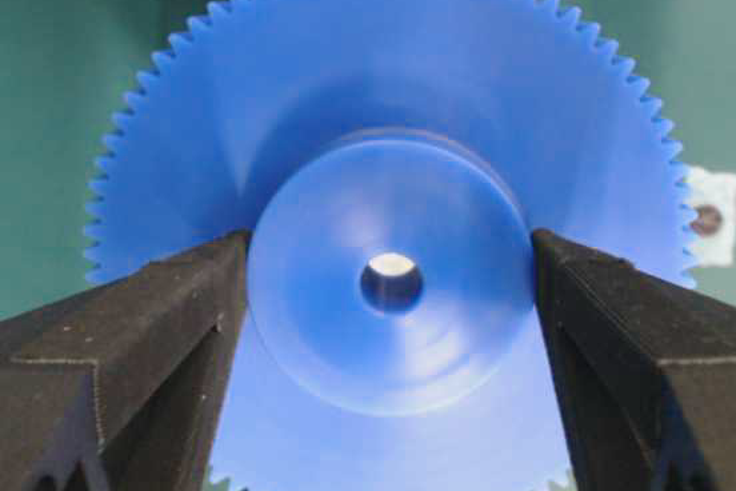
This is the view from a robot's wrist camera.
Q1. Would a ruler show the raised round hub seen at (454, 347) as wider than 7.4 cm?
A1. Nope

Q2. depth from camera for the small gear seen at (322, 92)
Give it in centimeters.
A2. I'd say 16.7 cm.

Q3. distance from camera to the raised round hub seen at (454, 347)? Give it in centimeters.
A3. 16.4 cm.

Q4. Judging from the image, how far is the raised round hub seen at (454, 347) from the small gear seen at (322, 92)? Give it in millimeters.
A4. Best guess: 56 mm.

